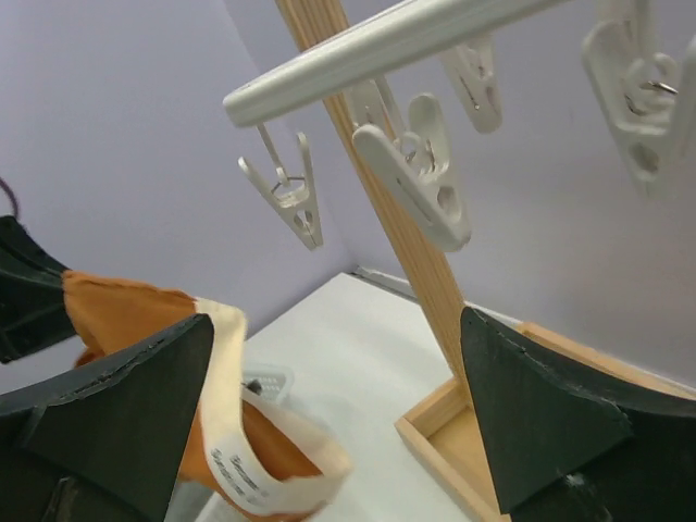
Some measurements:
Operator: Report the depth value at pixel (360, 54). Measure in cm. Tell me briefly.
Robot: Estimated at 11.6 centimetres.
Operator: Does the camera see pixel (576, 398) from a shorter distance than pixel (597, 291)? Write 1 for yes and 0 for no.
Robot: 1
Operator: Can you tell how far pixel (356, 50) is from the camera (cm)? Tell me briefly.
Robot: 11.6 centimetres from the camera.
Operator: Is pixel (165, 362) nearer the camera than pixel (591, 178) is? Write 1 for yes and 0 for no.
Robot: 1
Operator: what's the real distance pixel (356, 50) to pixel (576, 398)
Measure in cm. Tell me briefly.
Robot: It comes to 9.9 centimetres.
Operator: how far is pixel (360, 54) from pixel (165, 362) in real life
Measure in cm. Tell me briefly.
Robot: Looks like 9.7 centimetres.
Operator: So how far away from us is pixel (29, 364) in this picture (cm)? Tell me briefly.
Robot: Approximately 78.3 centimetres.
